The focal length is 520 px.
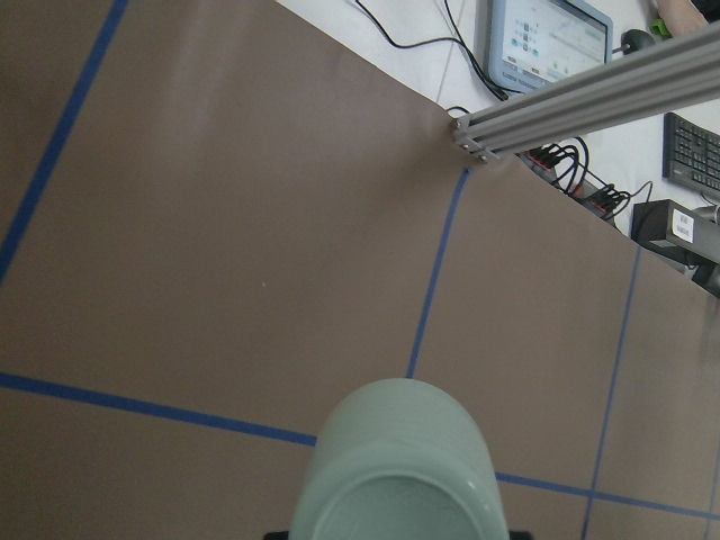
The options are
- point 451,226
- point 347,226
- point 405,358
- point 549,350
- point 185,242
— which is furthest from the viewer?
point 549,350

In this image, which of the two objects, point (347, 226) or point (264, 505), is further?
point (347, 226)

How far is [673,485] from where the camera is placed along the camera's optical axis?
87.7cm

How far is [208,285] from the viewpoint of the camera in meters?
0.468

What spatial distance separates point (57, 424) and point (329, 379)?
0.239 meters

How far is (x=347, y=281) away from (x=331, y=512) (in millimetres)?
413

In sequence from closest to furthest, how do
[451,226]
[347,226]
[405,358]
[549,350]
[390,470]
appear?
[390,470]
[347,226]
[405,358]
[451,226]
[549,350]

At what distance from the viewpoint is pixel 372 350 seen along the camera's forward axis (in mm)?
561

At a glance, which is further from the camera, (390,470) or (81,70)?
(81,70)

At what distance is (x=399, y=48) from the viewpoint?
0.720m

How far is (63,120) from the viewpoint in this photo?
411 mm

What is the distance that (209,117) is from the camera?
473mm

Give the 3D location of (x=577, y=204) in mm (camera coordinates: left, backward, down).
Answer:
(-314, -753, -98)

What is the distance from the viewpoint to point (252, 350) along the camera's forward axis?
19.23 inches

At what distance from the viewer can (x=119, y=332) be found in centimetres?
42.8

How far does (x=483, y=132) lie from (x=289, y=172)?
23.0 cm

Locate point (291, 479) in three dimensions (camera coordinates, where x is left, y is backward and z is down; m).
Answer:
(0.066, -0.507, 0.202)

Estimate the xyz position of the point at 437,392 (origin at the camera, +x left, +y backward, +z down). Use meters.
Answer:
(-0.028, -0.187, 0.043)

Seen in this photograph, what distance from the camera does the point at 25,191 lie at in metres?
0.396

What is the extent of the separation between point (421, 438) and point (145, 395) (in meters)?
0.358

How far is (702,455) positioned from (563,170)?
1.878 ft

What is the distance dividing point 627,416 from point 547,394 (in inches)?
7.73

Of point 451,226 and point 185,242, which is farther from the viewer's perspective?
point 451,226
